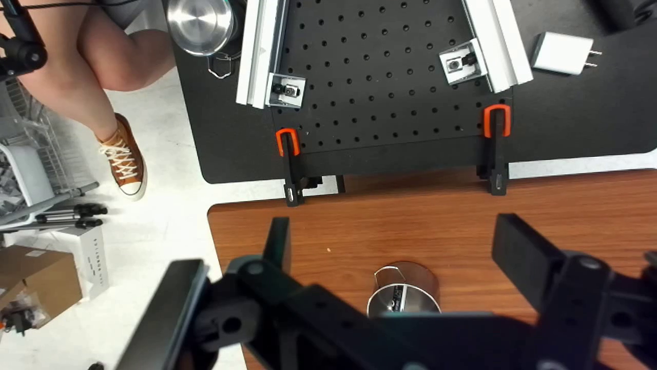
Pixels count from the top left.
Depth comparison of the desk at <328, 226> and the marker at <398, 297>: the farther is the desk.
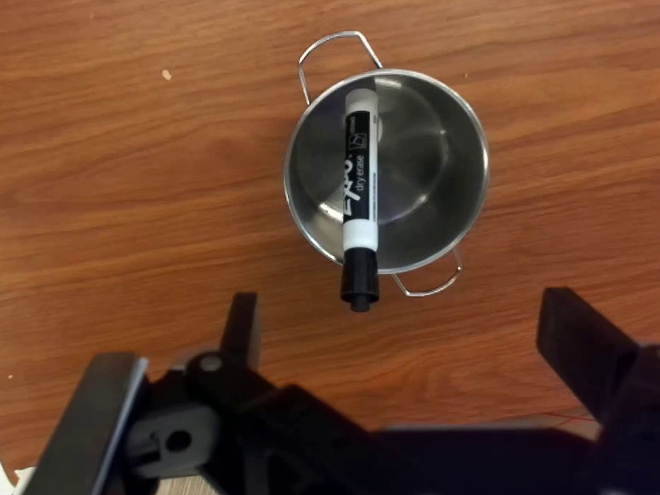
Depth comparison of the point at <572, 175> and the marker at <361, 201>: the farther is the point at <572, 175>.
